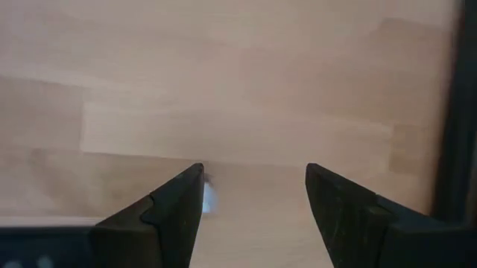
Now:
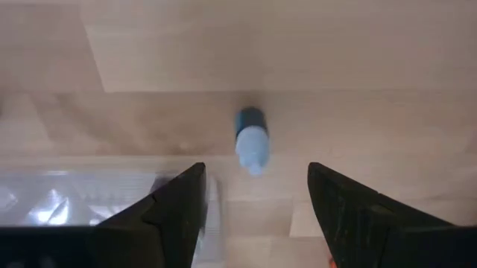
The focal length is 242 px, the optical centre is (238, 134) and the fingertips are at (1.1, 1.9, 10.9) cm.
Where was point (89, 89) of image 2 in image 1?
[66, 148]
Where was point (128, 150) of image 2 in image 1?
[78, 208]
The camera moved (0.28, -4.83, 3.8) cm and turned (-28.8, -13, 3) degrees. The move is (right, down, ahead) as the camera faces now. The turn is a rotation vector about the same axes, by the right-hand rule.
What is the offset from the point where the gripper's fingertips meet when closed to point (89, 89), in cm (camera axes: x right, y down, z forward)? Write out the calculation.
In image 1: (66, 148)
Lens distortion: small
Without the rotation = (66, 148) rotated by (28.8, 13, -3) degrees = (126, 33)
Parallax in y = 33 - 89 = -56 px
Pixels from centre = 33 - 134 = -101 px
Depth = (focal length * move down - pixels from centre * move ahead) / parallax = (242 * (-4.83) - (-101) * 3.8) / (-56) = (-1168.86 - (-383.8)) / (-56) = -785.06 / (-56) = 14.0 cm
Right of the camera = (x - centre x) * depth / focal length = (89 - 238) * 14.0 / 242 = -8.6 cm
Down from the camera = (y - centre y) * depth / focal length = (89 - 134) * 14.0 / 242 = -2.6 cm
Offset = (right, down, depth) - fingertips = (-8.6, -2.6, 14.0) - (1.1, 1.9, 10.9) = (-9.7, -4.5, 3.1) cm
Is that point where the fingertips would close? no
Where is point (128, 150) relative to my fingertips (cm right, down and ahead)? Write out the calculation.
In image 1: (78, 208)
Lens distortion: small
Without the rotation = (78, 208) rotated by (28.8, 13, -3) degrees = (152, 88)
Parallax in y = 88 - 150 = -62 px
Pixels from centre = 88 - 134 = -46 px
Depth = (focal length * move down - pixels from centre * move ahead) / parallax = (242 * (-4.83) - (-46) * 3.8) / (-62) = (-1168.86 - (-174.8)) / (-62) = -994.06 / (-62) = 16.0 cm
Right of the camera = (x - centre x) * depth / focal length = (128 - 238) * 16.0 / 242 = -7.3 cm
Down from the camera = (y - centre y) * depth / focal length = (150 - 134) * 16.0 / 242 = 1.1 cm
Offset = (right, down, depth) - fingertips = (-7.3, 1.1, 16.0) - (1.1, 1.9, 10.9) = (-8.4, -0.8, 5.1) cm
Is that point where the fingertips would close? no
